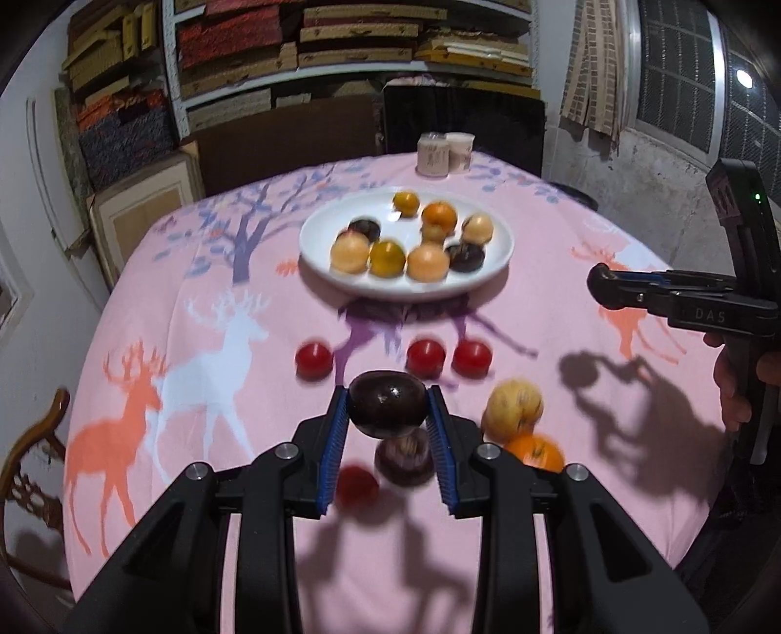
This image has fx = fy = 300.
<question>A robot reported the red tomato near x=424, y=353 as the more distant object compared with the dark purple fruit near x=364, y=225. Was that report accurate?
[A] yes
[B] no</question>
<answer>B</answer>
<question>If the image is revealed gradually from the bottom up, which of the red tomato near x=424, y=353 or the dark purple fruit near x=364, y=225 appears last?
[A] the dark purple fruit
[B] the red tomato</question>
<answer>A</answer>
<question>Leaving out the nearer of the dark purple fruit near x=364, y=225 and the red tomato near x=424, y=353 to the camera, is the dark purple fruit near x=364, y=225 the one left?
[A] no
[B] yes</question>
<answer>B</answer>
